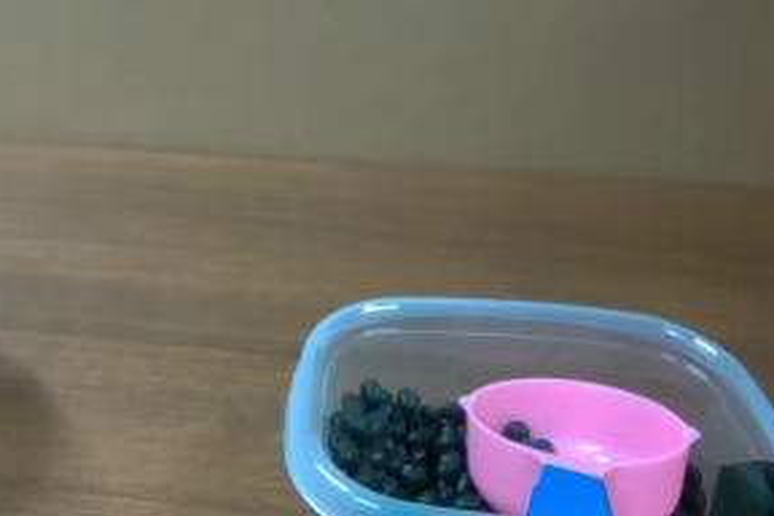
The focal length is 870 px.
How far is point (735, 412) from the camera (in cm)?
30.1
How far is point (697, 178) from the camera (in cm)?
63.4
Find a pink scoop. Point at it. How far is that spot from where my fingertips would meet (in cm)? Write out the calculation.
Where the fingertips would meet: at (306, 501), depth ≈ 9.5 cm
Pink scoop: at (619, 436), depth ≈ 31.9 cm
Forward = object depth - fingertip depth = 31.9 - 9.5 = 22.4 cm
Right of the fingertips ≈ 11.5 cm
Down from the fingertips ≈ 5.9 cm
Distance = √(forward² + right² + down²) = √(22.4² + 11.5² + 5.9²) = 25.9 cm
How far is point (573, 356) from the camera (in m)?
0.335
